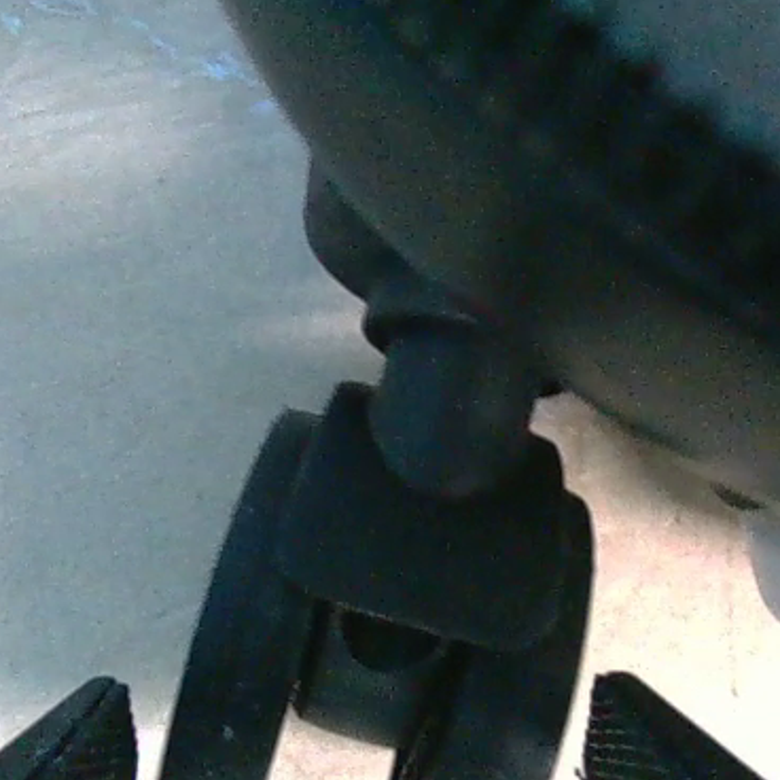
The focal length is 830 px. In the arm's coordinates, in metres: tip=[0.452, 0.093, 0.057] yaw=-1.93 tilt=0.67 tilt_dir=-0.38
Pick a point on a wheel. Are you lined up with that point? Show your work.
Wheel: at (374, 666)
Spot straight below the gripper: (361, 720)
Offset right in the picture ≈ 0.002 m
Offset up in the picture ≈ 0.006 m
Picture right, in the arm's axes = (cos(yaw), sin(yaw)) = (cos(-1.93), sin(-1.93)) = (-0.352, -0.936)
Picture up, in the arm's axes = (-sin(yaw), cos(yaw)) = (0.936, -0.352)
Move = offset right * picture right + offset up * picture up = 0.002 * (-0.352, -0.936) + 0.006 * (0.936, -0.352) = (0.005, -0.004) m
New position = tip + move = (0.452, 0.093) + (0.005, -0.004) = (0.457, 0.089) m
Length of the move = sqrt(0.005^2 + (-0.004)^2) = 0.006 m
Lined up (within 0.02 m)? 0.006 < 0.02, so yes
